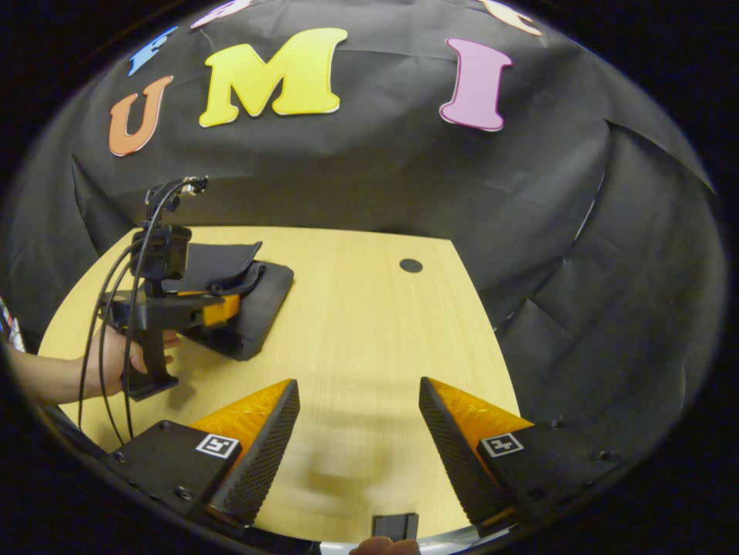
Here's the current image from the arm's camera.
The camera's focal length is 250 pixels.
| the folded jeans at pixel (254, 308) camera distance (inches) | 15.5 |
| farther target (the black cloth wall at pixel (403, 177), the spot at pixel (351, 348)) | black cloth wall at pixel (403, 177) |
| depth of the spot at pixel (335, 301) (inches) | 18.6 |
| true distance the folded jeans at pixel (254, 308) to the spot at pixel (449, 113) (inches) | 23.2 |
